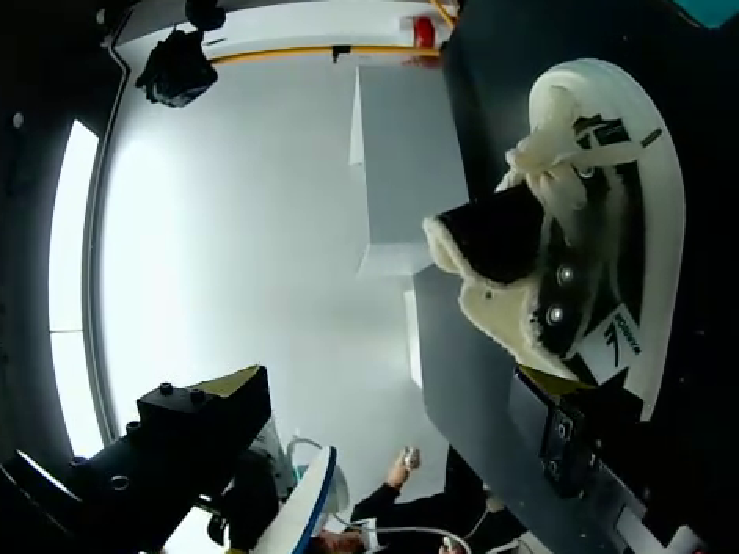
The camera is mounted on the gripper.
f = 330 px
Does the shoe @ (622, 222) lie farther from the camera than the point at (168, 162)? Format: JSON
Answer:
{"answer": false}
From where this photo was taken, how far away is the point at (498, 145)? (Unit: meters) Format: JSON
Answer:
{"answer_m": 0.326}
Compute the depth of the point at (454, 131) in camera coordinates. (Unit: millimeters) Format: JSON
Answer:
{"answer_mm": 439}
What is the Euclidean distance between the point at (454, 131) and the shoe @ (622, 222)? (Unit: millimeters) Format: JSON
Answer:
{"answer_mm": 366}
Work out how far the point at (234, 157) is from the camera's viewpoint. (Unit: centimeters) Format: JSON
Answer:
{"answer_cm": 162.8}
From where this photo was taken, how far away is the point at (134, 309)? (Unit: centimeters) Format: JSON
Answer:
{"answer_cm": 154.7}
